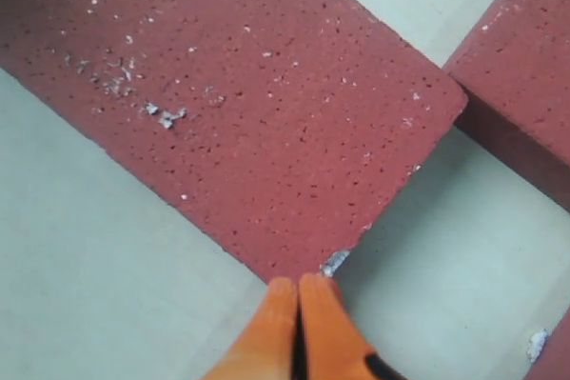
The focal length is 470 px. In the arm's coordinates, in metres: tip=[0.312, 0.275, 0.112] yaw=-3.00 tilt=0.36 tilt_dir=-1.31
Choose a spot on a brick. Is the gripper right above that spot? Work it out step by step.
Brick: at (531, 64)
Where the gripper would land: (306, 261)
Gap right in the picture ≈ 0.095 m
Gap up in the picture ≈ 0.087 m
Picture right, in the arm's axes = (cos(yaw), sin(yaw)) = (cos(-3.00), sin(-3.00)) = (-0.990, -0.141)
Picture up, in the arm's axes = (-sin(yaw), cos(yaw)) = (0.141, -0.990)
Move = gap right * picture right + gap up * picture up = 0.095 * (-0.990, -0.141) + 0.087 * (0.141, -0.990) = (-0.082, -0.100) m
New position = tip + move = (0.312, 0.275) + (-0.082, -0.100) = (0.230, 0.175) m
Distance to move = sqrt((-0.082)^2 + (-0.100)^2) = 0.129 m
Lined up (within 0.02 m)? 0.129 >= 0.02, so no
